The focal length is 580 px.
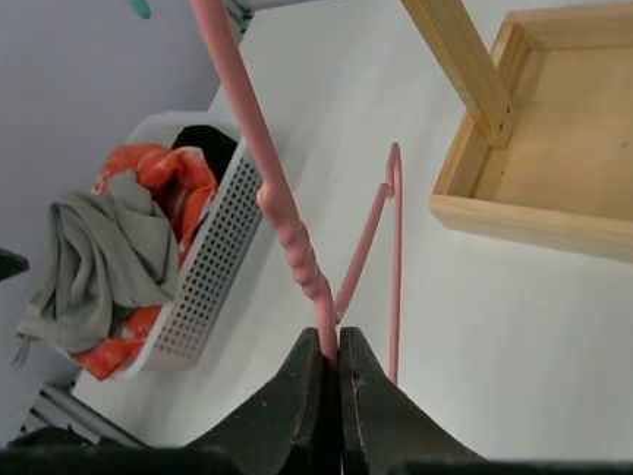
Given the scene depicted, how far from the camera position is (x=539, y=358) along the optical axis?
0.484 m

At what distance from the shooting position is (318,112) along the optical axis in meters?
0.806

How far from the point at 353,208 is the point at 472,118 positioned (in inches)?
7.33

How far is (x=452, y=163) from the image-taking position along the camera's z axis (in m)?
0.566

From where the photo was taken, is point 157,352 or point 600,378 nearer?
point 600,378

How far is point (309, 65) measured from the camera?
0.865m

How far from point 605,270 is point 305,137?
446 millimetres

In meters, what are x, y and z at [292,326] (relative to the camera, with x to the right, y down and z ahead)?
(-0.028, 0.103, 0.669)

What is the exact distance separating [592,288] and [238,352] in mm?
411

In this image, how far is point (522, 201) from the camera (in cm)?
55.4

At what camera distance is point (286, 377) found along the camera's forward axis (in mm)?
107

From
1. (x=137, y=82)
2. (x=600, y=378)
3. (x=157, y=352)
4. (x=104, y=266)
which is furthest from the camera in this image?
(x=137, y=82)

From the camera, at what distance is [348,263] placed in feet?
2.161

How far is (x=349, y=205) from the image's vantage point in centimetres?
69.5

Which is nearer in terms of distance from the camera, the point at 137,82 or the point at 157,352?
the point at 157,352

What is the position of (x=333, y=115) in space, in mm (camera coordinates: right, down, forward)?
(24, -165, 784)

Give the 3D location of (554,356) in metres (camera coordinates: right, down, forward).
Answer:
(0.204, 0.102, 0.477)

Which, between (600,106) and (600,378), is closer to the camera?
(600,378)

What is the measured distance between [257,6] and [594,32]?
654mm

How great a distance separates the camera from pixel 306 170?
2.520 feet

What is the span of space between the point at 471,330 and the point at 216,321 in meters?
0.350

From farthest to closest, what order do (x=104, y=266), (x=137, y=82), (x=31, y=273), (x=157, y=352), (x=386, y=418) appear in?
1. (x=137, y=82)
2. (x=31, y=273)
3. (x=157, y=352)
4. (x=104, y=266)
5. (x=386, y=418)

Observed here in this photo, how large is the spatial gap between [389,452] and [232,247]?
2.202 ft
